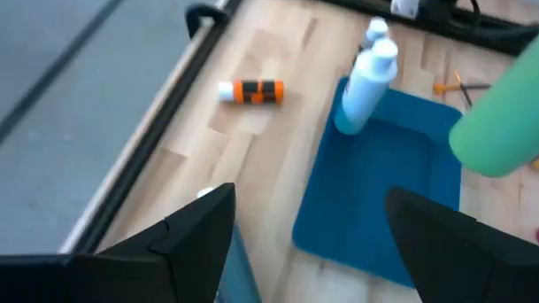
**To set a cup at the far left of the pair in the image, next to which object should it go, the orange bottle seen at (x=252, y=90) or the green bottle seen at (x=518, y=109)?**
the orange bottle

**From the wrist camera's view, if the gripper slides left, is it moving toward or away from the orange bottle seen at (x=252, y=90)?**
toward

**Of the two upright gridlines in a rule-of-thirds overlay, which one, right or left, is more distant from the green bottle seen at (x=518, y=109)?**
left

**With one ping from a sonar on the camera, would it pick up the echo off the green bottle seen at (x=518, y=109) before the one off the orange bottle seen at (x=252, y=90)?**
yes

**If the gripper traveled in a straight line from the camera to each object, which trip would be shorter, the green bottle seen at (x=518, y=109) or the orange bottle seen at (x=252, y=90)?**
the green bottle

